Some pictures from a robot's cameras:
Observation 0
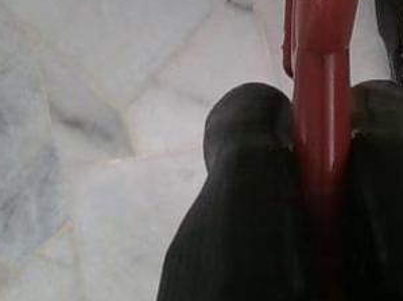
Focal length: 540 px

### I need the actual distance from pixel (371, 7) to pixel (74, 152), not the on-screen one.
Around 399 millimeters

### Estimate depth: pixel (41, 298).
Around 793 millimeters

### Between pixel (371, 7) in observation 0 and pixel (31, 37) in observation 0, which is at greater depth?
Pixel (31, 37) in observation 0

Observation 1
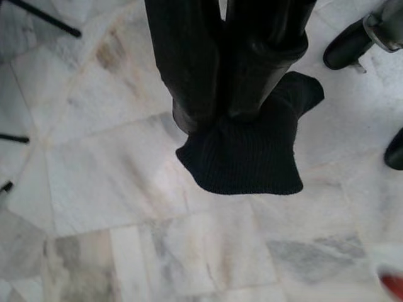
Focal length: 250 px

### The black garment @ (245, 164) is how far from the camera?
Around 87 millimeters

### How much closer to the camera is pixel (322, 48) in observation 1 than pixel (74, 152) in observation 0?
113 millimeters

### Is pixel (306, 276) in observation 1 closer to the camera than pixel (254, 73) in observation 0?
No

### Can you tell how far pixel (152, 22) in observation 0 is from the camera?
Around 621 millimeters

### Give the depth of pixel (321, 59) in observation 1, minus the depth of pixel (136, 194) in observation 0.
-108 millimeters

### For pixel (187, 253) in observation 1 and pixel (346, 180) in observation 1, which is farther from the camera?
Pixel (187, 253) in observation 1

